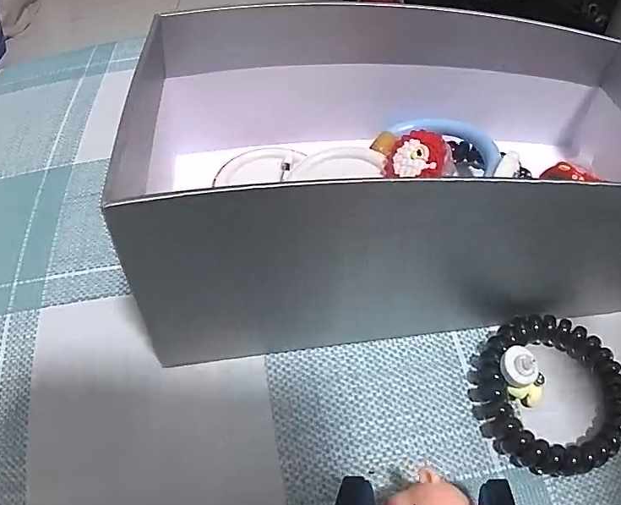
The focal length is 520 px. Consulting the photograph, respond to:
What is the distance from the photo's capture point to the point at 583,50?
0.599 ft

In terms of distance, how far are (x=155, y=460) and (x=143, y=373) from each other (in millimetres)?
27

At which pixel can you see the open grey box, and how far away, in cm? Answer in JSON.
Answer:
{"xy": [424, 250], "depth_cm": 12.2}

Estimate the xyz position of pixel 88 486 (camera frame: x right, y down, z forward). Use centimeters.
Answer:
(-6.2, 5.7, 12.0)

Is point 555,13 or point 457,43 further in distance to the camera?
point 555,13

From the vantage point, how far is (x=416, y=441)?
0.131 m

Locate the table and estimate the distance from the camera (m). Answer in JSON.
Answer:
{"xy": [2, 436], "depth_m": 0.127}

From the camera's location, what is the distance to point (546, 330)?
0.487 ft

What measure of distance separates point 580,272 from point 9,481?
17.6 cm

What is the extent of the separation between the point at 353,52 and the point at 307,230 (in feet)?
0.323

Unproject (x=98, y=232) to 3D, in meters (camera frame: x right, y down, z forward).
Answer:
(-0.077, -0.010, 0.178)

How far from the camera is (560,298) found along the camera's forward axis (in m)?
0.148

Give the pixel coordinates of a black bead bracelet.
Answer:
(618, 403)

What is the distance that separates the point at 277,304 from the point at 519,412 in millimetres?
76

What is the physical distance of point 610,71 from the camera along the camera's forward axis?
0.188 m

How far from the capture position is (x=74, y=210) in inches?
7.28

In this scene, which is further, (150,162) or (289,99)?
(289,99)

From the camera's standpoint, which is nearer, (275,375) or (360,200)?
(360,200)

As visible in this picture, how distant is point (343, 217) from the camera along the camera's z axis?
0.363 ft

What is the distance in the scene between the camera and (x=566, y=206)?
11.5cm
